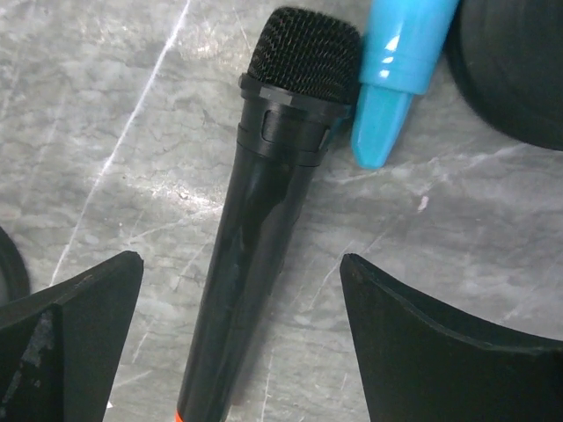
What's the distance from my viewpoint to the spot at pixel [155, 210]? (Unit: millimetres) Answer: 224
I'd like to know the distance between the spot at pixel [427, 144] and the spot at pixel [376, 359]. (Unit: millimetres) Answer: 120
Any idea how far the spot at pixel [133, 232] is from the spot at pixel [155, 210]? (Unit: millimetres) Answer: 22
